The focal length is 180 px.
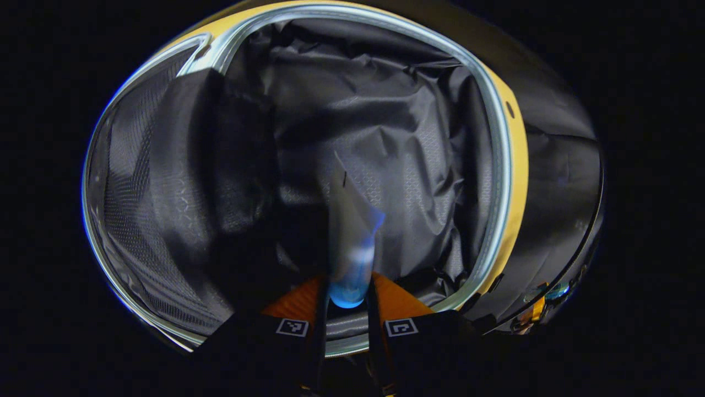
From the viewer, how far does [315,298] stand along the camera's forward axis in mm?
95

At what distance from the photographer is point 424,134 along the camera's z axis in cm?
15.5

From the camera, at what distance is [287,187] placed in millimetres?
124

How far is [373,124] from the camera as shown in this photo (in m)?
0.138

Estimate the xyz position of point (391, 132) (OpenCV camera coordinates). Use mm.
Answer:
(36, -70, 145)

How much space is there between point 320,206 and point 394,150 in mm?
87

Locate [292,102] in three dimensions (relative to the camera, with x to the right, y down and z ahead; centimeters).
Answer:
(-4.6, -8.6, 11.0)

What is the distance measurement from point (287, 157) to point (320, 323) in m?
0.126

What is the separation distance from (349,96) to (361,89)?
0.015 metres

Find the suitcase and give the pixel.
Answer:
(498, 182)

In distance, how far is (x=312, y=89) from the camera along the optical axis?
0.367 ft

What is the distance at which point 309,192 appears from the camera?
5.09 inches

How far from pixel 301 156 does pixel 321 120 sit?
36 millimetres

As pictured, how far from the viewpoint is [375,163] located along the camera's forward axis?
5.77 inches

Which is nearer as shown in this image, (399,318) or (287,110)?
(399,318)

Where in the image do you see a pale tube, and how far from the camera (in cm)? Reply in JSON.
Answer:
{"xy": [352, 242], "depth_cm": 10.1}

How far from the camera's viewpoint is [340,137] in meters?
0.131

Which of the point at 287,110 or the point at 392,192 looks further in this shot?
the point at 392,192

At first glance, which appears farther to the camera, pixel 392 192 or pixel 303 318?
pixel 392 192
